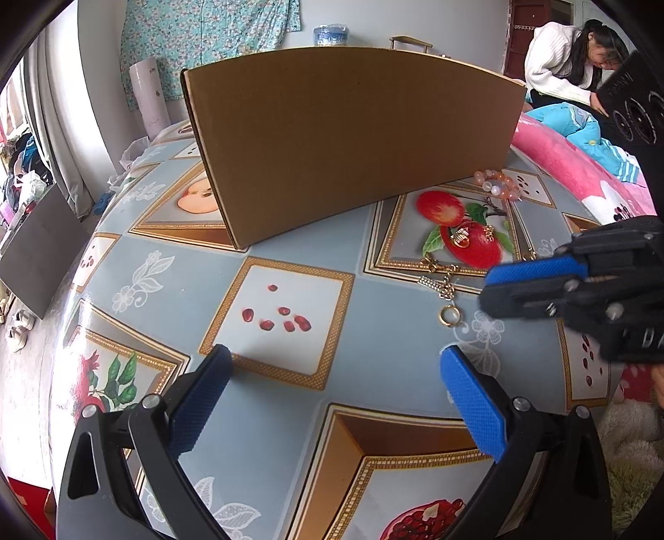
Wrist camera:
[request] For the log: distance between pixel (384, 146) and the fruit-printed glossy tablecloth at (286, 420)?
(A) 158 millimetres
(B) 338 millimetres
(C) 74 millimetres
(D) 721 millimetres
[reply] (A) 158 millimetres
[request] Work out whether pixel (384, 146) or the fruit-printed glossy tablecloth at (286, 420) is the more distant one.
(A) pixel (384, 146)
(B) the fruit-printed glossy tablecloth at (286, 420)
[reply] (A) pixel (384, 146)
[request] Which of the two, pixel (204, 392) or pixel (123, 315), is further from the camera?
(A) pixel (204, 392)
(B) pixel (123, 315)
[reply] (B) pixel (123, 315)
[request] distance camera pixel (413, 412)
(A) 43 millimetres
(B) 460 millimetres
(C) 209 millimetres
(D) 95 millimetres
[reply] (D) 95 millimetres
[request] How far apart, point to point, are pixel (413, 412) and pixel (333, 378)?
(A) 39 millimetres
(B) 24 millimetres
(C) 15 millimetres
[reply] (A) 39 millimetres
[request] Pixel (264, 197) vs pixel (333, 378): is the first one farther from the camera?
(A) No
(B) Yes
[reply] (B) Yes
